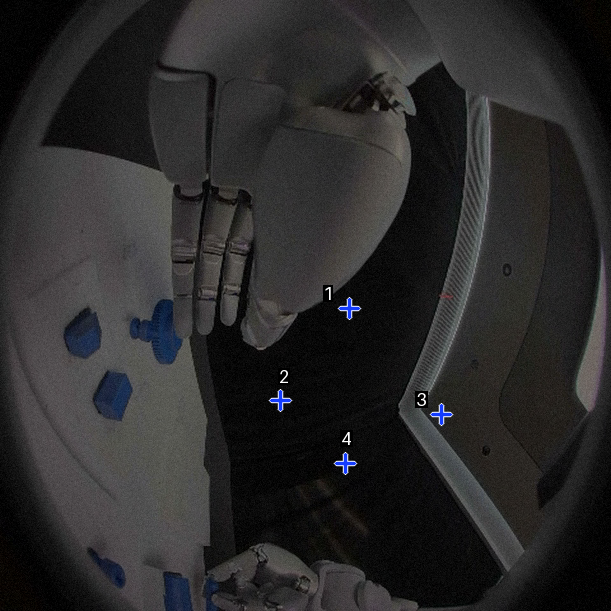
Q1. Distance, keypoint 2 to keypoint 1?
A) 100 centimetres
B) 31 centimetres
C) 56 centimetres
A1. C

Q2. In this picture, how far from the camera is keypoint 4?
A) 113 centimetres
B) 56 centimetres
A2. A

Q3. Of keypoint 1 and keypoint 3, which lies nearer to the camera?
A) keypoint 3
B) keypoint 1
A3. B

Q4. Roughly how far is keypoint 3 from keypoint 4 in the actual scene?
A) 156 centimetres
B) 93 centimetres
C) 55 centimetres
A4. B

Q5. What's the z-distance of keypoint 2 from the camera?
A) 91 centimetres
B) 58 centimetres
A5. A

